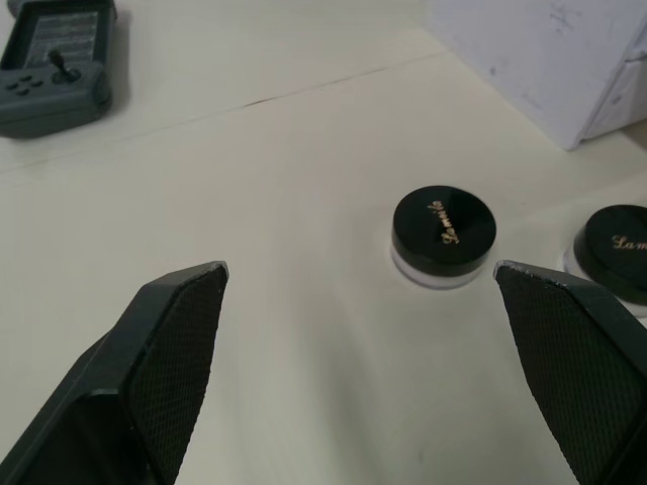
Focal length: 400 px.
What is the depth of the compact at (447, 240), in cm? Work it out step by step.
Real span ≈ 5.1 cm
Endpoints: (394, 215), (486, 258)
Span in pixels = √((486 − 394)² + (258 − 215)²) = 102 px
Depth = focal length × real span ÷ span in pixels = 400 × 5.1 ÷ 102 = 20.0 cm
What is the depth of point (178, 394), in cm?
6.9
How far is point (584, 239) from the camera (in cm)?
19.6
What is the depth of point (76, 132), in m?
0.324
